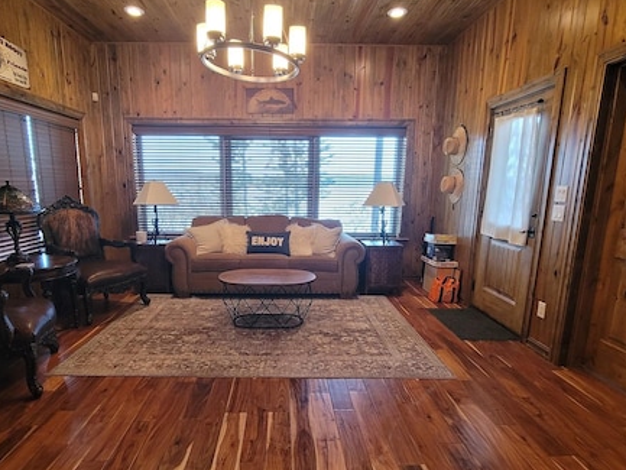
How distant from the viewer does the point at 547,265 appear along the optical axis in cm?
298

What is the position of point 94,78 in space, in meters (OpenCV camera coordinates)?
(-2.64, -1.86, 4.44)

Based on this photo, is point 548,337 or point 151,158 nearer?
point 548,337

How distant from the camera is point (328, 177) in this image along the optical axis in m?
5.01

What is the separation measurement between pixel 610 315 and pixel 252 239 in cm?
331

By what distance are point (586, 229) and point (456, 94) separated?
98.2 inches

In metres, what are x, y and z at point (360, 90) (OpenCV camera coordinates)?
(0.56, -1.76, 4.80)

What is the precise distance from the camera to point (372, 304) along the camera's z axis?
160 inches

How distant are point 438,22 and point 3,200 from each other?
4340 millimetres

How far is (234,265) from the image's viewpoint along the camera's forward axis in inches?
163

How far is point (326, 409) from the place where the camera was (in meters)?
2.08

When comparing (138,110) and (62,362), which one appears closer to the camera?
(62,362)

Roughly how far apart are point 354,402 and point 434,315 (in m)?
1.88

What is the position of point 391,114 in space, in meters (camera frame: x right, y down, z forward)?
(0.94, -1.47, 4.86)

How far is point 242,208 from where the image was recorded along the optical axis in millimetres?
5002

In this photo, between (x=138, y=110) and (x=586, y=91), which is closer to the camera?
(x=586, y=91)

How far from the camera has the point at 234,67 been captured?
2.68m

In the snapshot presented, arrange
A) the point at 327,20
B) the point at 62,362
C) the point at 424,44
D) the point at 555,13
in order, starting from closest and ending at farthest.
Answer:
the point at 62,362 < the point at 555,13 < the point at 327,20 < the point at 424,44

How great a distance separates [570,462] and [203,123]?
4623 mm

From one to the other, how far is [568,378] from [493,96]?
102 inches

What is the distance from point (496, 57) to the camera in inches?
149

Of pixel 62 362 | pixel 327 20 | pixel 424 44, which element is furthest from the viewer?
pixel 424 44

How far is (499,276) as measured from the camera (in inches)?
143
